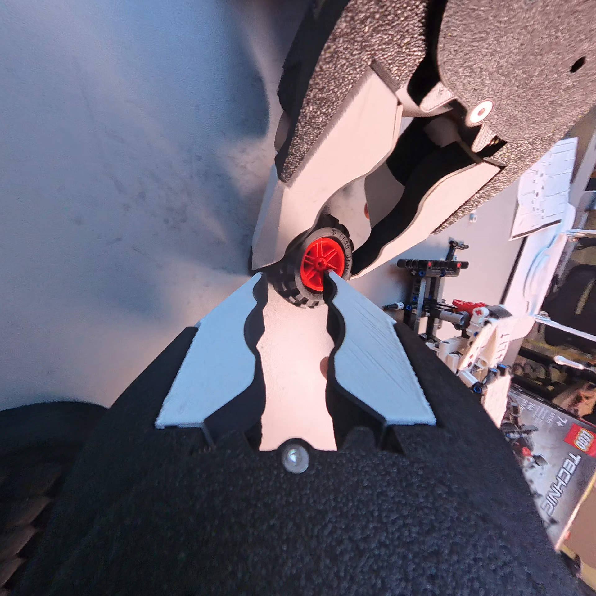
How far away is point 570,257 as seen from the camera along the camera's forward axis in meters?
2.829

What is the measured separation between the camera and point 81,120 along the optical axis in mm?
97

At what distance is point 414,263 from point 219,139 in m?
0.169

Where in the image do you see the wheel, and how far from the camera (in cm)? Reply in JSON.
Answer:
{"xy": [318, 264], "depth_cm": 14.7}

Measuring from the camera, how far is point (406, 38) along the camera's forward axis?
0.062m

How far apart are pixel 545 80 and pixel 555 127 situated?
0.024m

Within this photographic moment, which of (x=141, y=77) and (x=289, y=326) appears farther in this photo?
(x=289, y=326)

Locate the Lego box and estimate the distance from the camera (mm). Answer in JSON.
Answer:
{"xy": [554, 451], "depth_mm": 355}

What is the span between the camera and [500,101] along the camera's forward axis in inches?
2.98

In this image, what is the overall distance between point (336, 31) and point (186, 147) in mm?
84

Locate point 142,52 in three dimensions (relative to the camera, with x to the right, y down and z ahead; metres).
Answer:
(-0.062, -0.098, 0.100)

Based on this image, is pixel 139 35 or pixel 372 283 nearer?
pixel 139 35

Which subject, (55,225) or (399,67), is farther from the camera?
(55,225)

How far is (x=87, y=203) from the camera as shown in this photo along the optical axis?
4.10 inches

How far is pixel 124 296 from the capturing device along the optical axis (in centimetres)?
12.0

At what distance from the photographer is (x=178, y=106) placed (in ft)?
0.364

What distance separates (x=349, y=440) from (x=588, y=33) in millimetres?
120

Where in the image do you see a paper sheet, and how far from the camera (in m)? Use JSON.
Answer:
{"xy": [545, 187], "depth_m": 0.323}

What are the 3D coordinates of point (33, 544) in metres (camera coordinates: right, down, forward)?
(-0.118, 0.110, 0.112)

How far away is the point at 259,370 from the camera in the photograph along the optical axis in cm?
7.6
